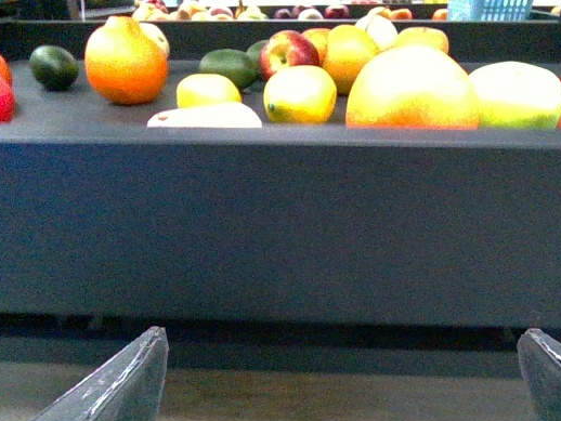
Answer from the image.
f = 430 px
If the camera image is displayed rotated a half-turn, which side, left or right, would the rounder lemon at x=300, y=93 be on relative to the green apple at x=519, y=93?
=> right
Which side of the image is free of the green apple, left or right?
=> left
